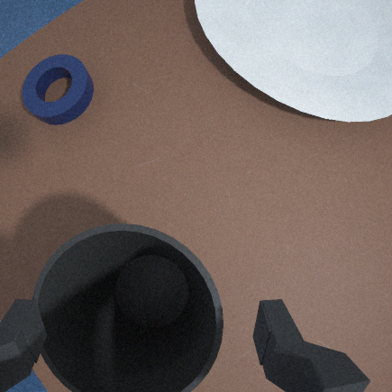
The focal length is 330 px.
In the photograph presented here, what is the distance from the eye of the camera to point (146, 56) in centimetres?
26.3

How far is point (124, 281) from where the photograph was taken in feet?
0.76

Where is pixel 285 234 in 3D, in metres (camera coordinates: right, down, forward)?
(0.067, 0.028, 0.242)

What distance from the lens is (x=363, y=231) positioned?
0.24 metres

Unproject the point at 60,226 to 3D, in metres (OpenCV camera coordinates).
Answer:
(-0.104, 0.022, 0.241)

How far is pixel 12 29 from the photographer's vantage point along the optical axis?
108.2 centimetres

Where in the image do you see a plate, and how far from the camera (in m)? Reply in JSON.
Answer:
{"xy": [316, 39], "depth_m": 0.265}

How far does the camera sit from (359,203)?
247mm

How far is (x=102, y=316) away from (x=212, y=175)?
0.13 m

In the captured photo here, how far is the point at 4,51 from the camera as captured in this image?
1.06m

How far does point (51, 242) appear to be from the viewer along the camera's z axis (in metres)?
0.24

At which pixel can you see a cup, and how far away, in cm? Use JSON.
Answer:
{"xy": [128, 317], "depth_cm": 22.7}

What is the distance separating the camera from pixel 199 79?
0.854 ft

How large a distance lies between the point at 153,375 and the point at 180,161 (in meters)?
0.15
